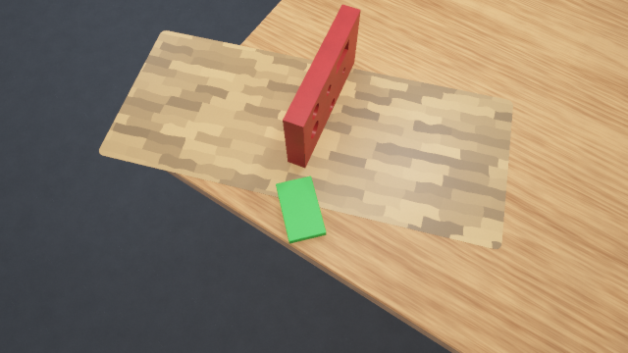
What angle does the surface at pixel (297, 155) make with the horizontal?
90 deg.
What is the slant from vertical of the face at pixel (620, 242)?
90 deg.
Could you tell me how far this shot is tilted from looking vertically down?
25 deg.
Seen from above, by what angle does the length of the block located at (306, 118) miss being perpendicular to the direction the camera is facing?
68 deg.
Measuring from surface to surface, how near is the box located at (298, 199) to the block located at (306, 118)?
1.9 centimetres.
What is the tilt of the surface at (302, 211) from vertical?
90 deg.
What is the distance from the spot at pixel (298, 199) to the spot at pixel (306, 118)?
12.6 centimetres.
